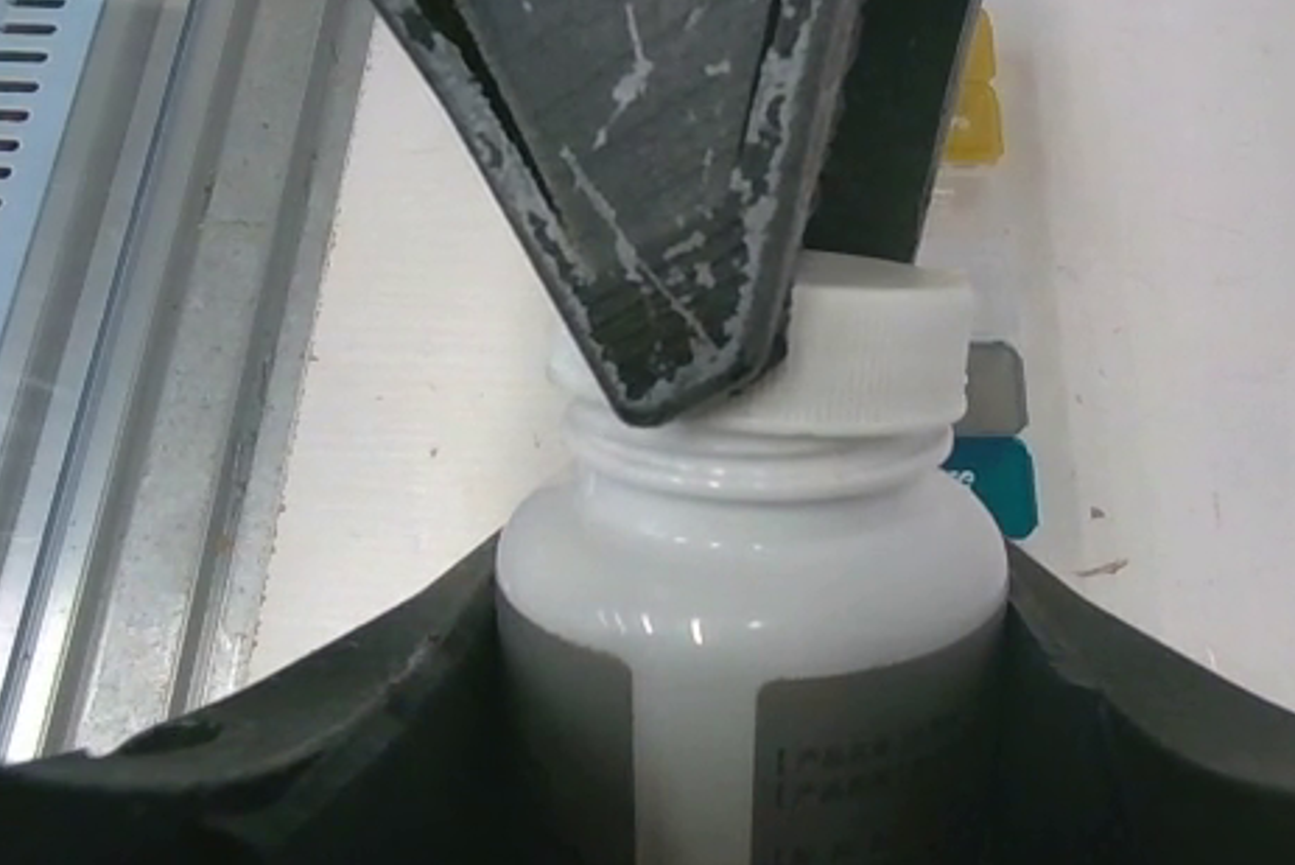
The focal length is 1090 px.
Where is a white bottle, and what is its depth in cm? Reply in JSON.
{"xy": [753, 597], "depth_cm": 8.9}
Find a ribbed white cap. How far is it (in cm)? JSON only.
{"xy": [879, 328], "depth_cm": 9.0}
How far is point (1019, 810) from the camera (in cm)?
9.3
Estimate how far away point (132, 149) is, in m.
0.341
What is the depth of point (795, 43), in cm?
7.3
